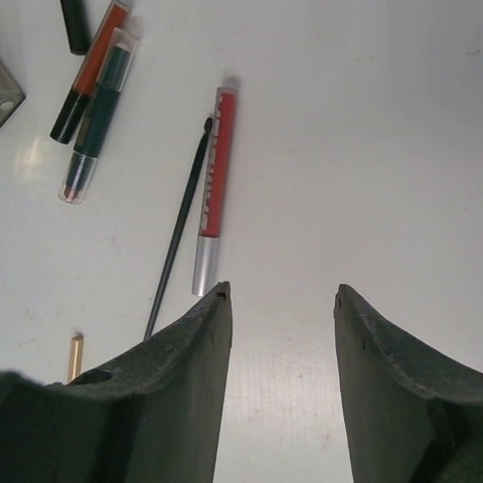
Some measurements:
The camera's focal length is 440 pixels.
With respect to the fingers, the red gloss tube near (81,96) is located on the left.
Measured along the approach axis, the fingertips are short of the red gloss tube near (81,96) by 180 mm.
